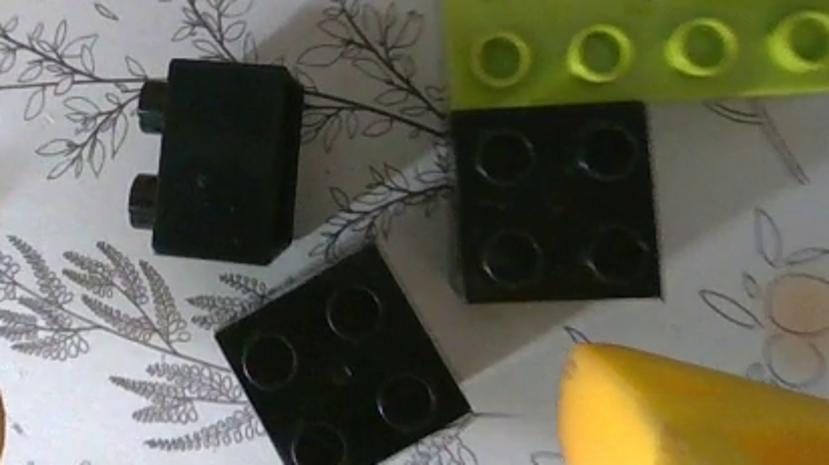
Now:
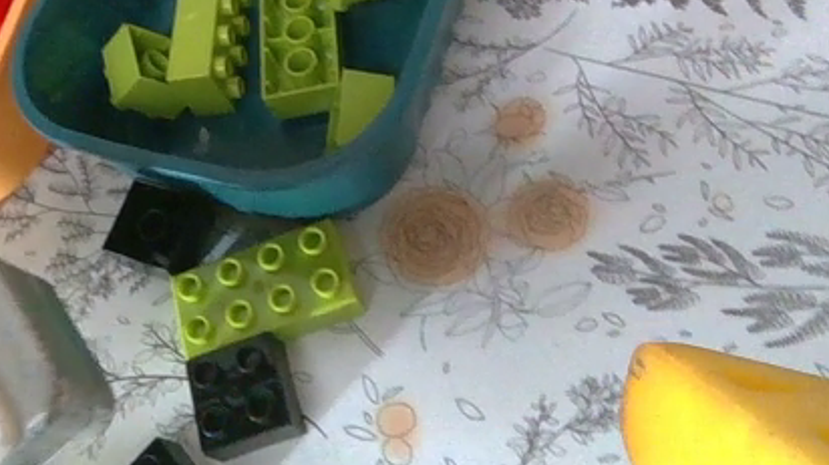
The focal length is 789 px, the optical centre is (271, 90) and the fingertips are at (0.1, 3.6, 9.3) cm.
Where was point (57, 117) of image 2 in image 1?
out of view
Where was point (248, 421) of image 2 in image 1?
[588, 275]
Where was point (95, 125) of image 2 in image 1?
out of view
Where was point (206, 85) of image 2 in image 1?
out of view
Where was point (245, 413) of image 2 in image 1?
[585, 257]
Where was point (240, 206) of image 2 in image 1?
out of view
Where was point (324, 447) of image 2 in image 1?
[657, 316]
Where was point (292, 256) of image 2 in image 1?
out of view
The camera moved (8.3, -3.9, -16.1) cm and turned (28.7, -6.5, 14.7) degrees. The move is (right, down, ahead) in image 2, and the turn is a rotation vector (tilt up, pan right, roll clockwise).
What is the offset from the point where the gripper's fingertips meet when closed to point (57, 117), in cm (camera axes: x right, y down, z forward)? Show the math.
Match in image 1: out of view, so can't triangulate
Depth by eye ~ 30.7 cm
Right of the camera = (x - centre x) * depth / focal length = (57 - 271) * 30.7 / 789 = -8.3 cm
Down from the camera = (y - centre y) * depth / focal length = (117 - 90) * 30.7 / 789 = 1.1 cm
Offset = (right, down, depth) - fingertips = (-8.3, 1.1, 30.7) - (0.1, 3.6, 9.3) = (-8.4, -2.5, 21.4) cm
If I closed now, would that point be between the fingertips? no
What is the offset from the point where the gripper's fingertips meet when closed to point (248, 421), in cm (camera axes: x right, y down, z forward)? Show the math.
Match in image 1: (588, 275)
Lens distortion: small
Corrected for the turn = (588, 275) rotated by (-28.7, 6.5, -14.7) degrees = (918, 676)
Parallax in x = 918 - 248 = 670 px
Pixels from centre = 918 - 271 = 647 px
Depth = (focal length * move right - pixels from centre * move ahead) / parallax = (789 * 8.3 - 647 * (-16.1)) / 670 = (6548.7 - (-10416.7)) / 670 = 16965.4 / 670 = 25.3 cm
Right of the camera = (x - centre x) * depth / focal length = (248 - 271) * 25.3 / 789 = -0.7 cm
Down from the camera = (y - centre y) * depth / focal length = (421 - 90) * 25.3 / 789 = 10.6 cm
Offset = (right, down, depth) - fingertips = (-0.7, 10.6, 25.3) - (0.1, 3.6, 9.3) = (-0.8, 7.0, 16.0) cm
If I closed now, would that point be between the fingertips? no
